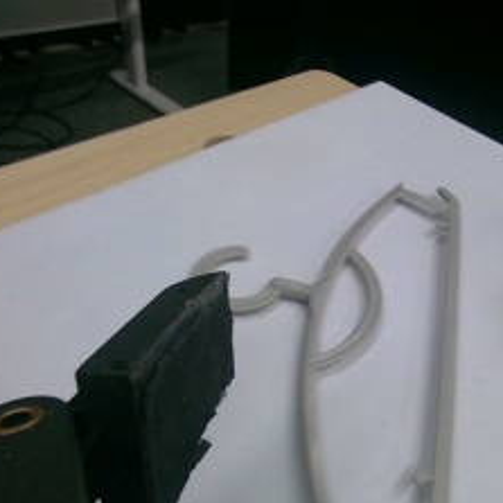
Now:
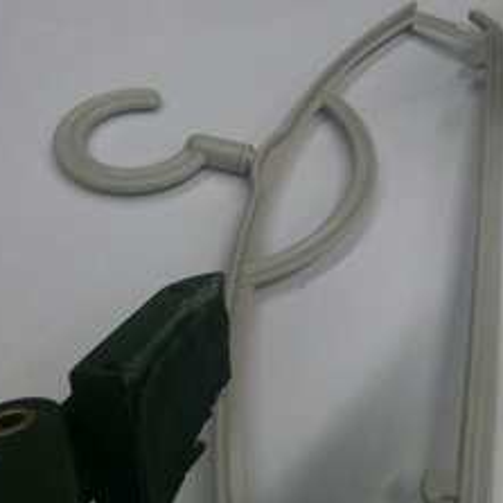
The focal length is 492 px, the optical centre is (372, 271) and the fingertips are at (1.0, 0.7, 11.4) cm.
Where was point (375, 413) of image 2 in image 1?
[386, 440]
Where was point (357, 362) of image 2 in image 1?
[375, 413]
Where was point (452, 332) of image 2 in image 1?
[429, 397]
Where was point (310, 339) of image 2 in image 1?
[348, 401]
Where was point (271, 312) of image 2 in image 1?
[325, 385]
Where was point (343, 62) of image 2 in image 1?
[360, 225]
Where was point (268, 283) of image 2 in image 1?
[322, 368]
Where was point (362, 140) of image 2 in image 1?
[372, 280]
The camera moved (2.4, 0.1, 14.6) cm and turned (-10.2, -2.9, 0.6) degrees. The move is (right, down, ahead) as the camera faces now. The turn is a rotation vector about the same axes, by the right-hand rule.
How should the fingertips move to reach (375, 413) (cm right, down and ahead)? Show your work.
In image 1: (386, 440)
Lens distortion: small
Corrected for the turn = (386, 440) rotated by (10.2, 2.9, -0.6) degrees = (411, 347)
Shift in y = 347 - 413 = -66 px
Pixels from centre = 347 - 271 = 76 px
Depth = (focal length * move down - pixels from centre * move ahead) / shift = (492 * 0.1 - 76 * 14.6) / (-66) = (49.2 - 1109.6) / (-66) = -1060.4 / (-66) = 16.1 cm
Right of the camera = (x - centre x) * depth / focal length = (375 - 372) * 16.1 / 492 = 0.1 cm
Down from the camera = (y - centre y) * depth / focal length = (413 - 271) * 16.1 / 492 = 4.6 cm
Offset = (right, down, depth) - fingertips = (0.1, 4.6, 16.1) - (1.0, 0.7, 11.4) = (-0.9, 3.9, 4.7) cm
Is that point where the fingertips would close? no
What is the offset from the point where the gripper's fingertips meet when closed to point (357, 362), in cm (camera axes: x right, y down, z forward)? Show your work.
In image 1: (375, 413)
Lens distortion: small
Corrected for the turn = (375, 413) rotated by (10.2, 2.9, -0.6) degrees = (400, 322)
Shift in x = 400 - 357 = 43 px
Pixels from centre = 400 - 372 = 28 px
Depth = (focal length * move right - pixels from centre * move ahead) / shift = (492 * 2.4 - 28 * 14.6) / 43 = (1180.8 - 408.8) / 43 = 772 / 43 = 18.0 cm
Right of the camera = (x - centre x) * depth / focal length = (357 - 372) * 18.0 / 492 = -0.5 cm
Down from the camera = (y - centre y) * depth / focal length = (362 - 271) * 18.0 / 492 = 3.3 cm
Offset = (right, down, depth) - fingertips = (-0.5, 3.3, 18.0) - (1.0, 0.7, 11.4) = (-1.5, 2.6, 6.6) cm
Is that point where the fingertips would close? no
